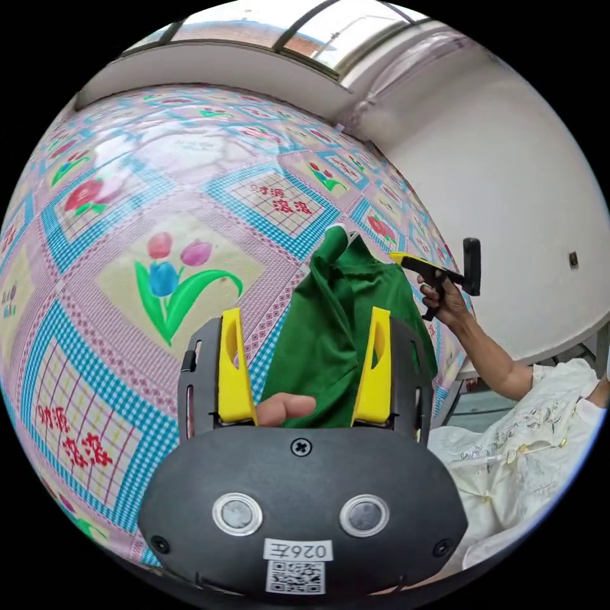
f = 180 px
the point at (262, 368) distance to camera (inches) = 7.4
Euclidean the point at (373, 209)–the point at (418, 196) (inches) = 44.9
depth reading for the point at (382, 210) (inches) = 24.9
